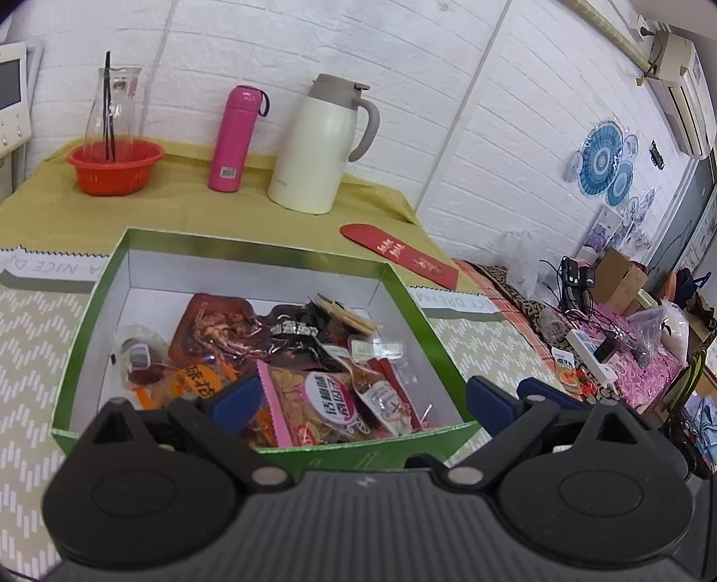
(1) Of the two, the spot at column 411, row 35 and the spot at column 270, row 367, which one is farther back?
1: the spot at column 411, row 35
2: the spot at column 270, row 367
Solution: 1
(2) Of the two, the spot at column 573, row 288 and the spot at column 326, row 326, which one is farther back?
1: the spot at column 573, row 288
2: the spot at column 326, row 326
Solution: 1
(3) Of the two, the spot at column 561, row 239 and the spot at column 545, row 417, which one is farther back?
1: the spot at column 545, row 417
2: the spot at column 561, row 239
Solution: 2
